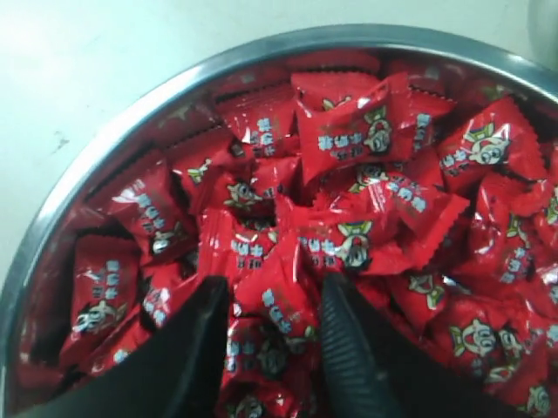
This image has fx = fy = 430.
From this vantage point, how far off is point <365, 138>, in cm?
13.6 cm
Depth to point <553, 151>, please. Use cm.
14.0 cm
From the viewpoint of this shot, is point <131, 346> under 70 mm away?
no
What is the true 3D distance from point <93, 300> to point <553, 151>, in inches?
6.4 in
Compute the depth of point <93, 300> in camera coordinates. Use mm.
152 mm
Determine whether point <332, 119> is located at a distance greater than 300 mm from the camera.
no
